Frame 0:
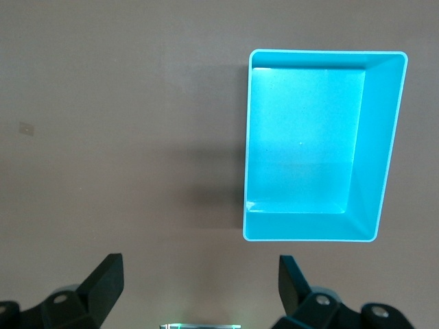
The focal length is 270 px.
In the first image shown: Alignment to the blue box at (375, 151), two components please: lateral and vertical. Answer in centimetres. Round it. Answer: right by 29 and up by 5
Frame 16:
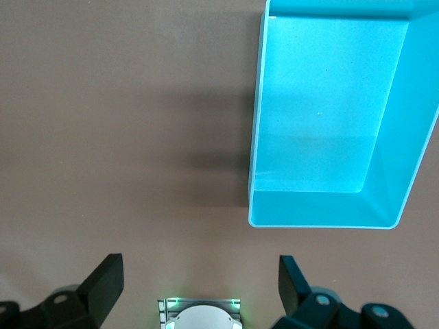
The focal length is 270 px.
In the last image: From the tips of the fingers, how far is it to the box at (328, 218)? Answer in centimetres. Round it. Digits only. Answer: 33
